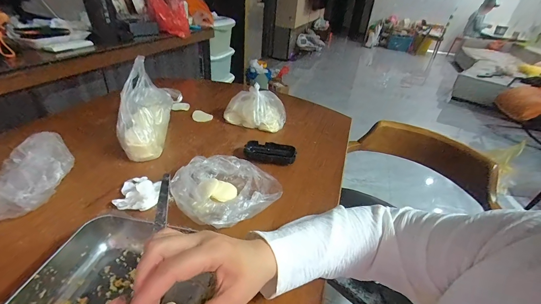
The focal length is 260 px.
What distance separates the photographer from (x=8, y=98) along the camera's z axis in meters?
0.66

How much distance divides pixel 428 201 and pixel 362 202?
1.26 m

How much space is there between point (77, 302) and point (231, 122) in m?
0.49

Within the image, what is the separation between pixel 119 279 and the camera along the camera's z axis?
32.4 centimetres

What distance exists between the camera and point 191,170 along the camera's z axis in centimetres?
45.1

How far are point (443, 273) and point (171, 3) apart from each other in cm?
134.2

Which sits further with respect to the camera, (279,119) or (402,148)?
(402,148)

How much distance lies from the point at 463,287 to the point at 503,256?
5.5 centimetres

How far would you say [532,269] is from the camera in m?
0.22

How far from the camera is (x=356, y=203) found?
109.0cm

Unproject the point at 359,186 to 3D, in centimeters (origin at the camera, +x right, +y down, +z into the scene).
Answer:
(69.1, 26.8, 202.3)

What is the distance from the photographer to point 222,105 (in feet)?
2.96

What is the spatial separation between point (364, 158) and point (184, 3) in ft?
5.13

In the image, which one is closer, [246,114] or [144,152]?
[144,152]

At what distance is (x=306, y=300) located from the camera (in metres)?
0.33

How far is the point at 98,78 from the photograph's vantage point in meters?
0.86

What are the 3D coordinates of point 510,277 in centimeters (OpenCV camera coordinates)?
(21.7, 11.3, 23.3)

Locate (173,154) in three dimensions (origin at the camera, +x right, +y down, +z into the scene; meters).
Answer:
(-0.212, 0.005, 0.567)

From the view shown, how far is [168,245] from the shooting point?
0.22m

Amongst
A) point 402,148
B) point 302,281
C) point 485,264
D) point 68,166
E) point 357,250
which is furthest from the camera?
point 402,148

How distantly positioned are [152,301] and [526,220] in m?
0.34

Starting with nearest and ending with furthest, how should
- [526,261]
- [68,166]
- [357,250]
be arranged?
1. [526,261]
2. [357,250]
3. [68,166]
